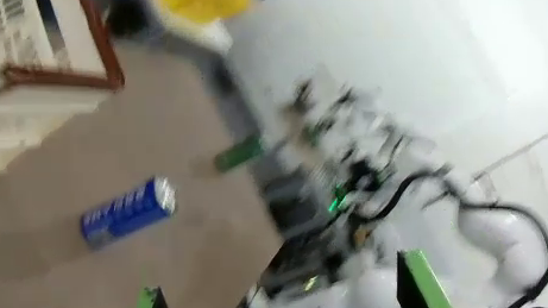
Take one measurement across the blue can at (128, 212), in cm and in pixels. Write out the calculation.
Actual size ≈ 4.6 cm
Edges: (120, 196), (136, 229)
Apparent size = √((136 - 120)² + (229 - 196)²) = 37 px
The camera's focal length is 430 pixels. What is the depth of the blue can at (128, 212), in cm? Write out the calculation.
Distance from the camera = focal length × actual size / apparent size = 430 × 4.6 / 37 = 53.5 cm
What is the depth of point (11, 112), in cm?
29.4
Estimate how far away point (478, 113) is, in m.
3.93
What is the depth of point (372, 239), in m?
2.99
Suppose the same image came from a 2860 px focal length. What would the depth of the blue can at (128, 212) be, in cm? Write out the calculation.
Distance from the camera = focal length × actual size / apparent size = 2860 × 4.6 / 37 = 355.6 cm
